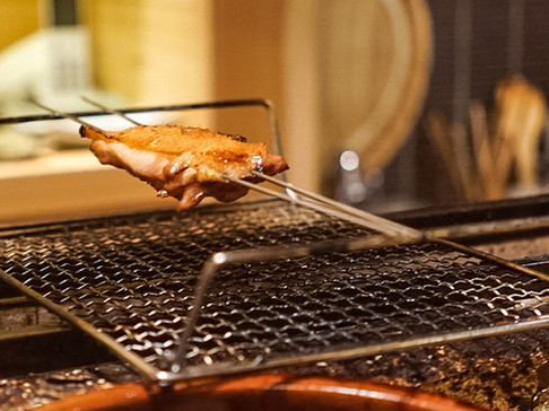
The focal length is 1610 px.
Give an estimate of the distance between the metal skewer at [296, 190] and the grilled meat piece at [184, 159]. Just about 5 inches.
